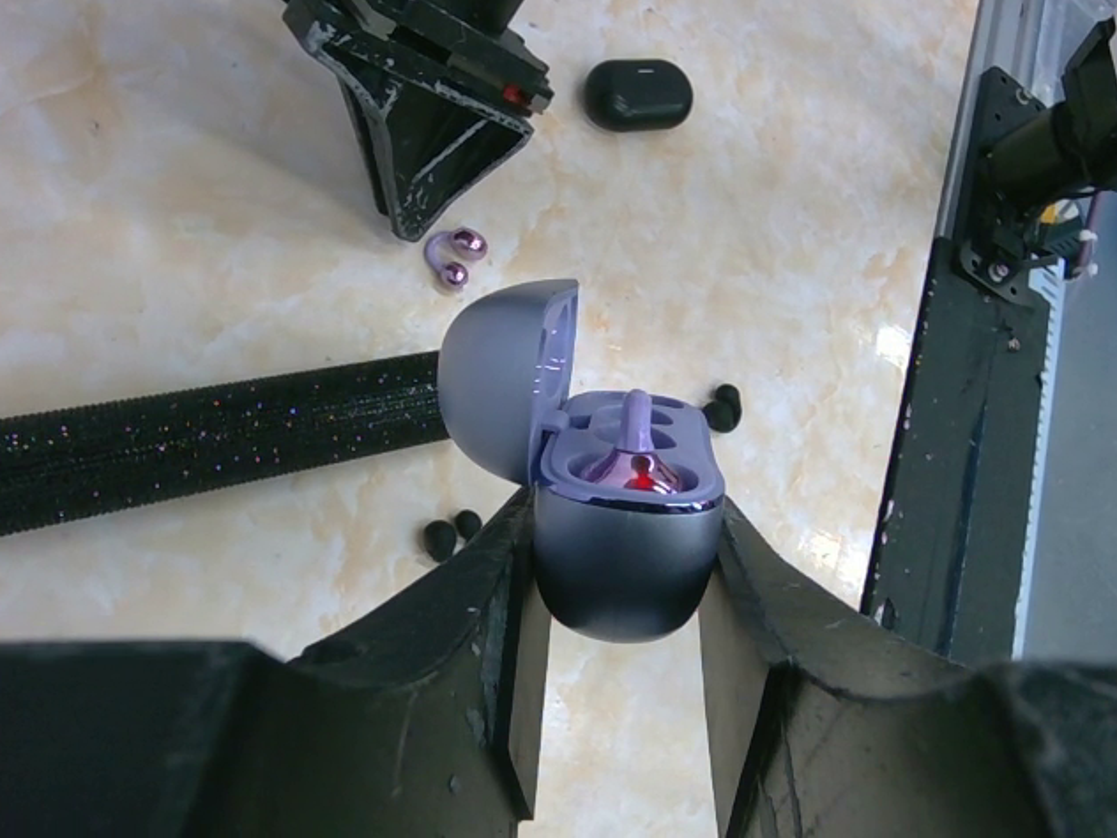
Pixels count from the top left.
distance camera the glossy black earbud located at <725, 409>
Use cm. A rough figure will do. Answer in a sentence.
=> The glossy black earbud located at <725, 409> sits about 41 cm away.
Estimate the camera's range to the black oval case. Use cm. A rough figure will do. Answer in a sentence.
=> It's 41 cm away.
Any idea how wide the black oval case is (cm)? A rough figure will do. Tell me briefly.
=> About 4 cm across.
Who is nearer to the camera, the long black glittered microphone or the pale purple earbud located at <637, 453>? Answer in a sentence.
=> It's the pale purple earbud.
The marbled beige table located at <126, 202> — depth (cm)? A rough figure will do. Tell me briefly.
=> 31 cm or so.
